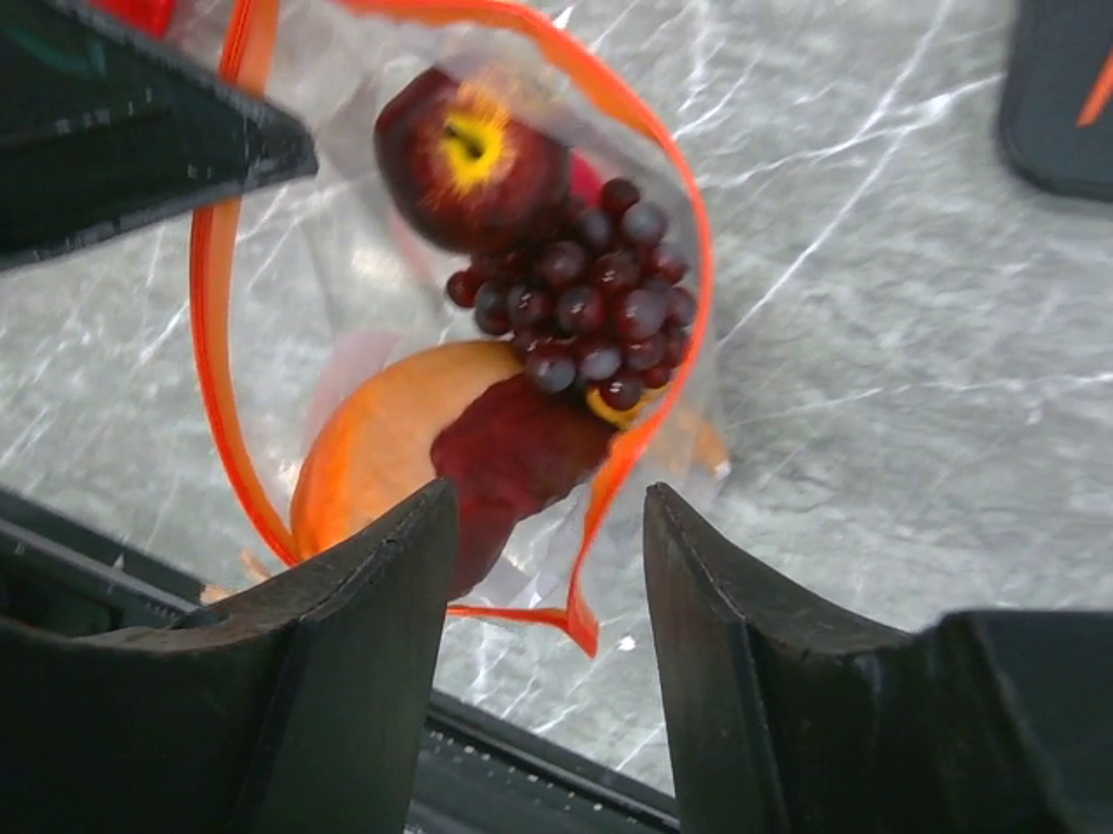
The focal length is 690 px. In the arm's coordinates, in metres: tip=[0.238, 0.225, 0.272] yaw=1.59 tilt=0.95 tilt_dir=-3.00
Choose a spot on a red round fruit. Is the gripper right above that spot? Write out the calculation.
Red round fruit: pixel (623, 390)
Where the gripper would land: (638, 472)
Gap right in the image ≈ 0.006 m (measured in the arm's xy plane; from this camera angle, the point appears left of the landing spot)
Gap up in the image ≈ 0.034 m
Image right, in the arm's axes = (cos(yaw), sin(yaw)) = (cos(1.59), sin(1.59)) = (-0.019, 1.000)
Image up, in the arm's axes = (-sin(yaw), cos(yaw)) = (-1.000, -0.019)
Move = gap right * image right + gap up * image up = 0.006 * (-0.019, 1.000) + 0.034 * (-1.000, -0.019) = (-0.034, 0.005) m
New position = tip + move = (0.238, 0.225) + (-0.034, 0.005) = (0.204, 0.230) m
Length of the move = sqrt((-0.034)^2 + 0.005^2) = 0.034 m
Lined up (within 0.02 m)? 0.034 >= 0.02, so no
